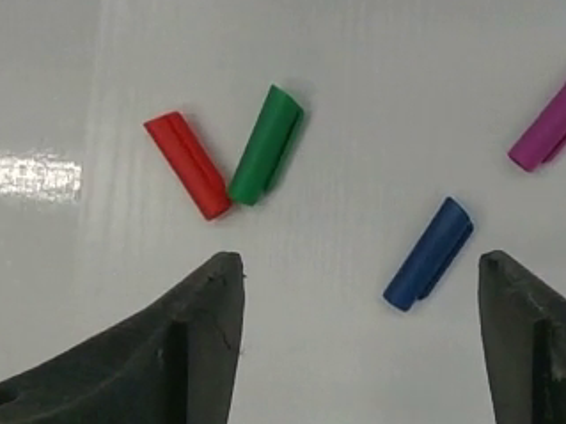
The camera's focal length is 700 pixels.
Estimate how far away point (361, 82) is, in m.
0.25
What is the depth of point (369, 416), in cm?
24.8
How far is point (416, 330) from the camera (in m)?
0.25
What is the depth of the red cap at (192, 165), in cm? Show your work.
Real size ≈ 3.9 cm
Edges: (160, 117), (223, 211)
Size in the image = sqrt((223 - 160)^2 + (211 - 117)^2) = 113 px
Distance = focal length * real size / size in the image = 700 * 3.9 / 113 = 24.2 cm
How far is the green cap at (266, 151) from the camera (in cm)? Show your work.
Real size ≈ 4.0 cm
Edges: (244, 203), (290, 95)
Size in the image = sqrt((290 - 244)^2 + (203 - 95)^2) = 117 px
Distance = focal length * real size / size in the image = 700 * 4.0 / 117 = 23.9 cm
